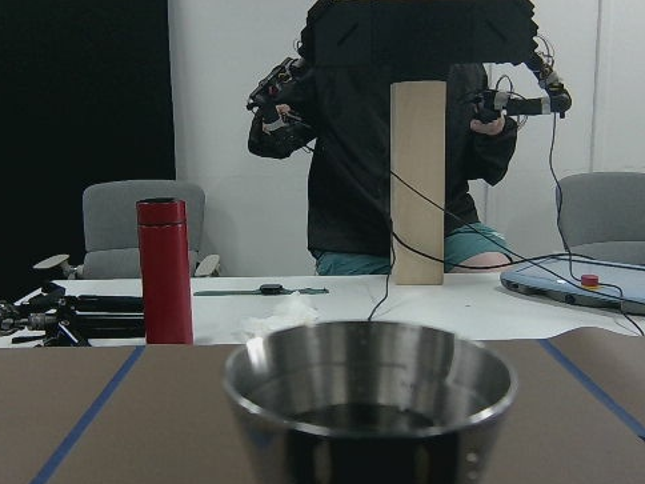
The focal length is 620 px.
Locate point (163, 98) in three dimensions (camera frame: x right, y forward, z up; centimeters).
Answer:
(-59.0, 227.5, 53.3)

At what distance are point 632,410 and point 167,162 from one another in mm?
2057

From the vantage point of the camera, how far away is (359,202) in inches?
60.28

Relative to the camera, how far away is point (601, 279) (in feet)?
3.733

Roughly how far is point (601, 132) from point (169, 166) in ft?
5.632

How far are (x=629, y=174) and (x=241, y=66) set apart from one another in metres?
1.467

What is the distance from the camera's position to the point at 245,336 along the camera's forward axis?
3.092 ft

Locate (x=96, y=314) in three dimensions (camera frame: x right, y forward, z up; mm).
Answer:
(-306, 832, -97)

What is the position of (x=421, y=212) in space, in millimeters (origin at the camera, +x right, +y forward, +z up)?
(194, 1220, 58)

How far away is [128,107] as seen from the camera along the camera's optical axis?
7.433ft

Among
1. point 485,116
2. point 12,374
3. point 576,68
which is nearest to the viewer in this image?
point 12,374

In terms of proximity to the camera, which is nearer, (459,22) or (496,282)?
(459,22)

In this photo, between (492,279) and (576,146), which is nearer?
(492,279)

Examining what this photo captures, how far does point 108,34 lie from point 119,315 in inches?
66.45

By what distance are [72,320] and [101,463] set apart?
42.9cm

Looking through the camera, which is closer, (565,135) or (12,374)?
(12,374)

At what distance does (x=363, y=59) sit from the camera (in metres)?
1.159

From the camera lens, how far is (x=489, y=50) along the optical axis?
1156 millimetres

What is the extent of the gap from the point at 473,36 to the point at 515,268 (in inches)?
17.86

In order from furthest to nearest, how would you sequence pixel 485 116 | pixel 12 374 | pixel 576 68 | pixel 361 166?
pixel 576 68 > pixel 361 166 > pixel 485 116 > pixel 12 374

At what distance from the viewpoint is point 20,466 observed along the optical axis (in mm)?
407

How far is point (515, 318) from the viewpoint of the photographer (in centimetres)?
103.3

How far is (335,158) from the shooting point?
155.0 centimetres
